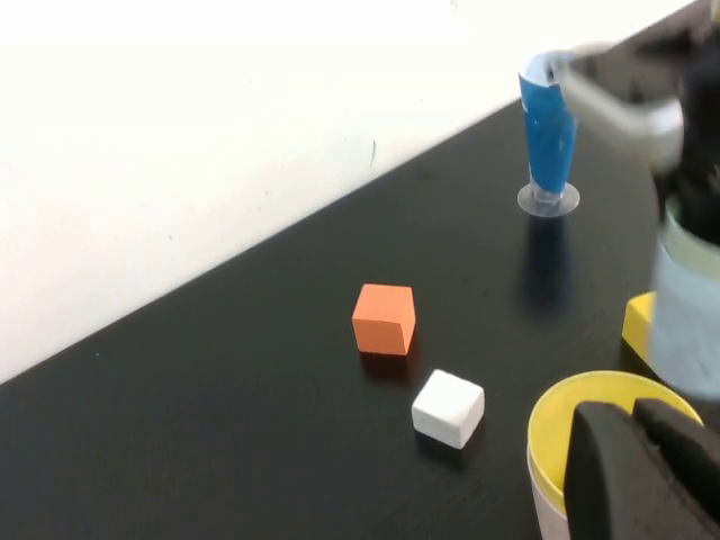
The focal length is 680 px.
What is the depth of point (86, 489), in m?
0.454
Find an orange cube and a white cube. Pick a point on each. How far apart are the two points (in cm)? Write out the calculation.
Orange cube: pixel (384, 315), depth ≈ 47.7 cm
White cube: pixel (448, 407), depth ≈ 42.2 cm
Gap across the image ≈ 6.6 cm
Depth gap = 47.7 − 42.2 = 5.5 cm
Distance = √(gap across the image² + depth gap²) = √(6.6² + 5.5²) = 8.6 cm
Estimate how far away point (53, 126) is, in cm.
48.2
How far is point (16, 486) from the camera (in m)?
0.465
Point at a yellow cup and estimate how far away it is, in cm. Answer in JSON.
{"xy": [611, 387], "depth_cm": 32.4}
